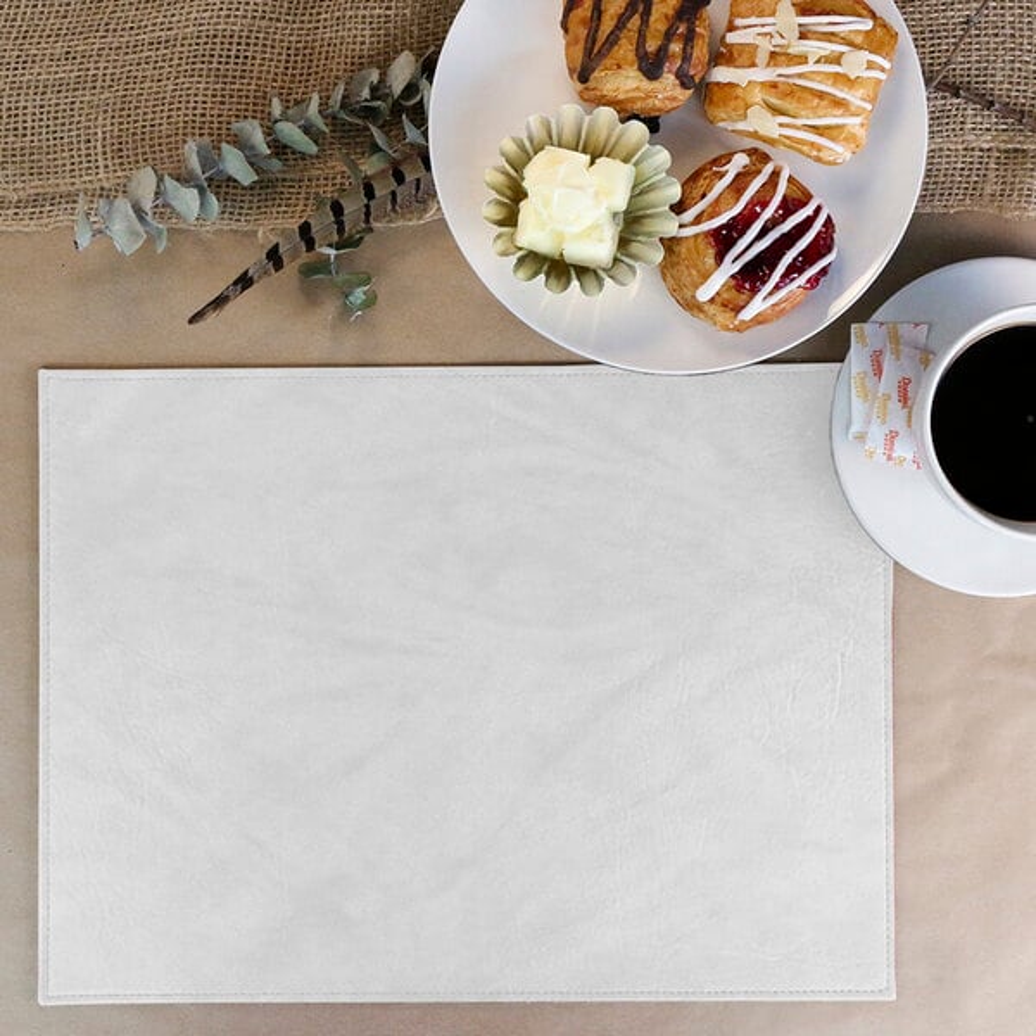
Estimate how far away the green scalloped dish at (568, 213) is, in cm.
59.9
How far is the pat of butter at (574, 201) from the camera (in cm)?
58.1
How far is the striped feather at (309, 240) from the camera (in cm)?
70.3
